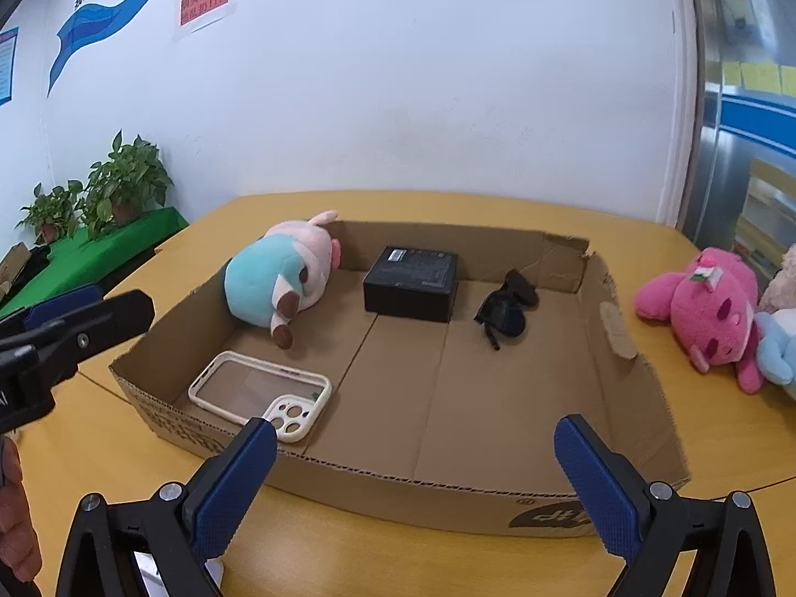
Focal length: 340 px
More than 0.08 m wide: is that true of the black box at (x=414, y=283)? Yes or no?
yes
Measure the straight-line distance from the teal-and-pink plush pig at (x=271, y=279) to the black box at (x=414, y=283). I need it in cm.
Measured point to point, the teal-and-pink plush pig at (x=271, y=279) and the black box at (x=414, y=283) are 15.4 cm apart.
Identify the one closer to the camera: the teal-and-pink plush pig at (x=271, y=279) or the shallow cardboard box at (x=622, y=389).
Looking at the teal-and-pink plush pig at (x=271, y=279) and the shallow cardboard box at (x=622, y=389), the camera sits closer to the shallow cardboard box.
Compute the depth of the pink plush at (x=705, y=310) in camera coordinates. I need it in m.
From where the picture was taken, the pink plush at (x=705, y=310) is about 0.282 m away.
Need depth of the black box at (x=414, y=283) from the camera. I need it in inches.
The z-distance from the camera to the black box at (x=414, y=283) is 14.6 in.
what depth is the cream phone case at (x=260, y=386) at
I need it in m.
The cream phone case at (x=260, y=386) sits 0.305 m from the camera.
